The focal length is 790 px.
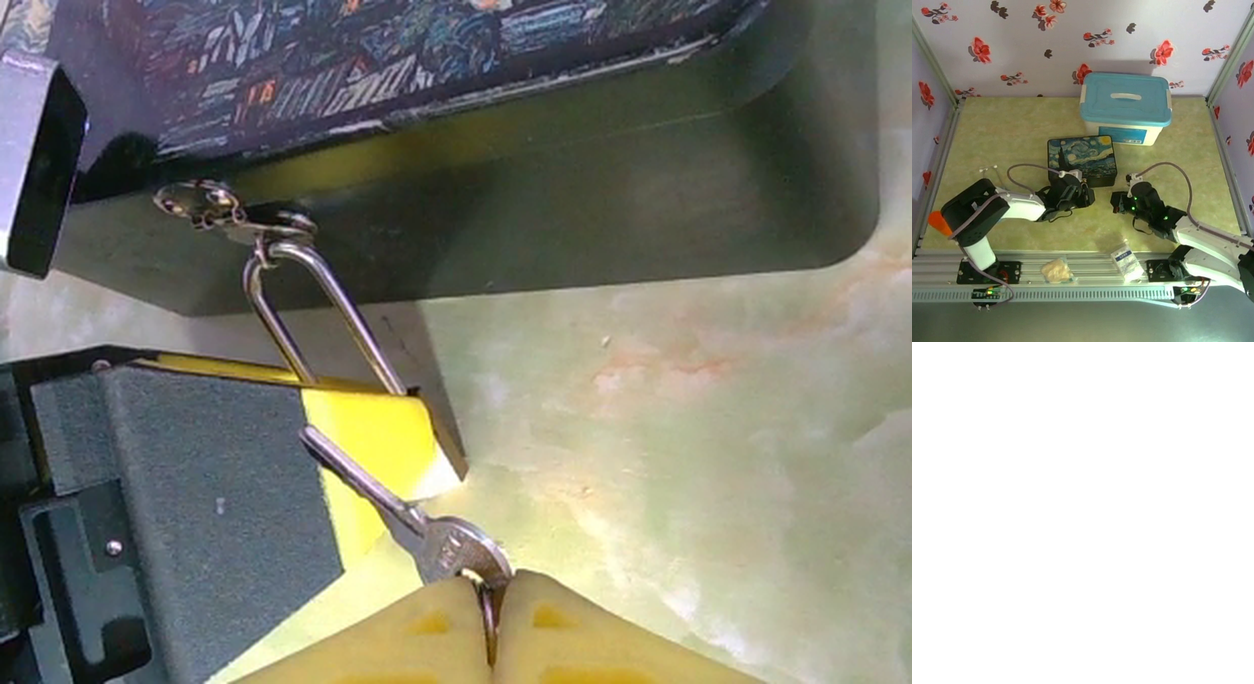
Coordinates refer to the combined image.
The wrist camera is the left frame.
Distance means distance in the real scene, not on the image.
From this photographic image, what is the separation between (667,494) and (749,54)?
0.101m

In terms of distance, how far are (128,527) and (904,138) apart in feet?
0.565

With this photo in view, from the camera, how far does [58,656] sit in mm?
139

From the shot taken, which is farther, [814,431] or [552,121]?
[814,431]

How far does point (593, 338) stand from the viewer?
19.2cm

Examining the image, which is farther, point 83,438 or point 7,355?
point 7,355

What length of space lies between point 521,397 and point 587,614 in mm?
120

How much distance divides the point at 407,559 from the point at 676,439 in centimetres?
7.8

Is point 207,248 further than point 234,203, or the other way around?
point 207,248

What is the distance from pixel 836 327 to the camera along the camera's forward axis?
0.160 m

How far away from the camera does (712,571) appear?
0.530 feet

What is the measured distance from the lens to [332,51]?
14.1 centimetres

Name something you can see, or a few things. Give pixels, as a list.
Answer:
- key (411, 517)

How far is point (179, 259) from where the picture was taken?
0.715 feet

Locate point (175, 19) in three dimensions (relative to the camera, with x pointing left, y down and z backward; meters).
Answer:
(0.066, -0.076, -0.182)

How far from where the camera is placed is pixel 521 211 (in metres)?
0.156

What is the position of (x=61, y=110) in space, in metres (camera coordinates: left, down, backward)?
(0.079, -0.046, -0.156)

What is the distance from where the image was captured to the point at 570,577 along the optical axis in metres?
0.179
